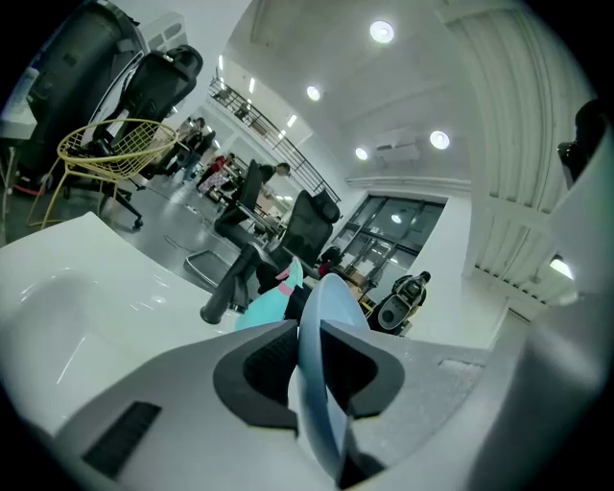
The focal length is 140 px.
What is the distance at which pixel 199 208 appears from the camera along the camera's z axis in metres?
2.197

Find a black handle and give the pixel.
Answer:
[230,287]

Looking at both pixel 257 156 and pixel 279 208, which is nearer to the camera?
pixel 257 156

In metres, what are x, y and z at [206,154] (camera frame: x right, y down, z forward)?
(-3.275, -3.146, 3.840)

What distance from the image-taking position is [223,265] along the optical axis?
1.377 m

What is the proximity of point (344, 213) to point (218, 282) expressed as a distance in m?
5.353

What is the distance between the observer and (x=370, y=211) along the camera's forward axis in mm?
5119

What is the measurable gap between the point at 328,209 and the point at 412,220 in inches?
161.26

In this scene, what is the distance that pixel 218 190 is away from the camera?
3690 millimetres

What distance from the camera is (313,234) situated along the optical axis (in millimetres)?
1072

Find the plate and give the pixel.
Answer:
(326, 301)

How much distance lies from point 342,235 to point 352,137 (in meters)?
3.833

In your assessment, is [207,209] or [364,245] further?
[364,245]

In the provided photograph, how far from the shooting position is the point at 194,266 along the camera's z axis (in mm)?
1002

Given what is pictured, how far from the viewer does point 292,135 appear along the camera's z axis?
15.804 feet

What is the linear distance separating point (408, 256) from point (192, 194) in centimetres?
534.8

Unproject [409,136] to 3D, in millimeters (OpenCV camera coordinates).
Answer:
(2980, -3182, 2983)

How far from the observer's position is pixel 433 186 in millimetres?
3296

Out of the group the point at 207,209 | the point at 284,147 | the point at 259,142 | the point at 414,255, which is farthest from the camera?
the point at 284,147
